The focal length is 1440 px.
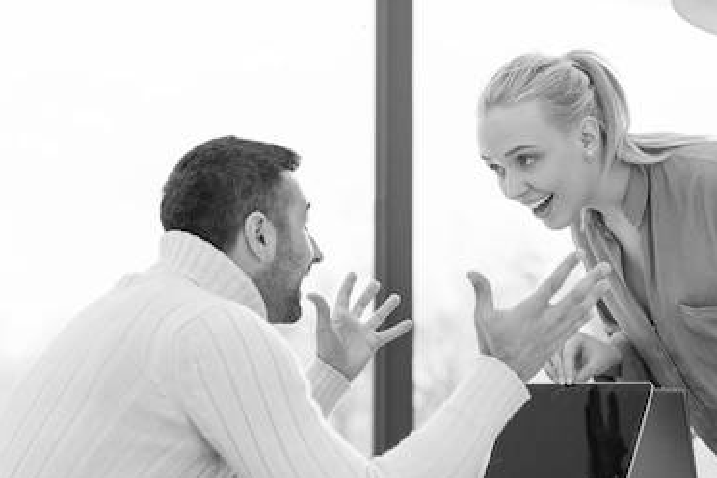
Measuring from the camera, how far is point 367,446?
3891mm

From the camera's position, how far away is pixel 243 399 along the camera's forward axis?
1.55 metres

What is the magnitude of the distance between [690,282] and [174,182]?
754 mm

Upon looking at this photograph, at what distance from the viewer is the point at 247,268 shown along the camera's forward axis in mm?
1813

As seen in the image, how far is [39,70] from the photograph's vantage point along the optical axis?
359 cm

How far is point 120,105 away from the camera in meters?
3.66

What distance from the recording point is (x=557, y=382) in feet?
7.03

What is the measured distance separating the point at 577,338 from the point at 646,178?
0.90 ft

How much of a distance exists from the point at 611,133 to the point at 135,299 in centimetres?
83

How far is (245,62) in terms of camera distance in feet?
12.5

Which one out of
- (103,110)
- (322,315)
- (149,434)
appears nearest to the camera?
(149,434)

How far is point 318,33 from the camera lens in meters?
3.95

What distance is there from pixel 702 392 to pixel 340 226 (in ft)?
6.20

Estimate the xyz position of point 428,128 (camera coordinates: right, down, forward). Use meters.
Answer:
(0.20, -0.31, 4.04)

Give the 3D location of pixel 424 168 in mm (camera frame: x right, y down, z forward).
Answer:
(185, -196, 4022)

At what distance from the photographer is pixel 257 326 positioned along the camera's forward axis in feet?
5.27

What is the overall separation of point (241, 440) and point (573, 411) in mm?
636

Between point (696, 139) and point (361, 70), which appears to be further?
point (361, 70)

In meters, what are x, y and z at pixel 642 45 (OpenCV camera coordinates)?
(0.87, -0.60, 4.46)

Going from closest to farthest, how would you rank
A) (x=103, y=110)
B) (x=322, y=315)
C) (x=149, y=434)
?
(x=149, y=434), (x=322, y=315), (x=103, y=110)

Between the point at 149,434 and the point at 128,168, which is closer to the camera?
the point at 149,434

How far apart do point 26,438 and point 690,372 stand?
0.99m
